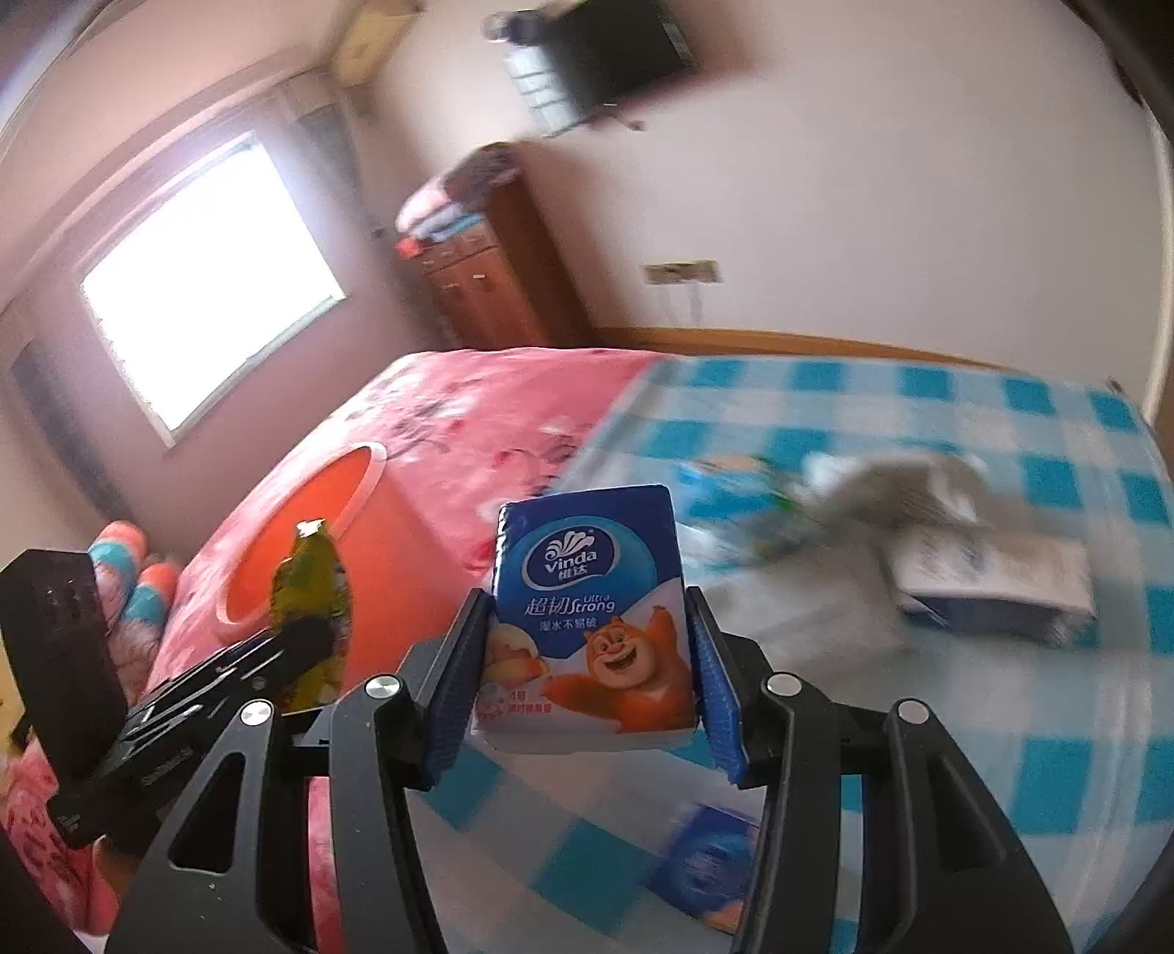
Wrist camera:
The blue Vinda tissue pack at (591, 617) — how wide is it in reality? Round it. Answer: about 2 in
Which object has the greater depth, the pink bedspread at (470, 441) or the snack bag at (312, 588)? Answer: the pink bedspread
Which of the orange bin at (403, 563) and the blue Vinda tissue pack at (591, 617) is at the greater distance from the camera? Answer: the orange bin
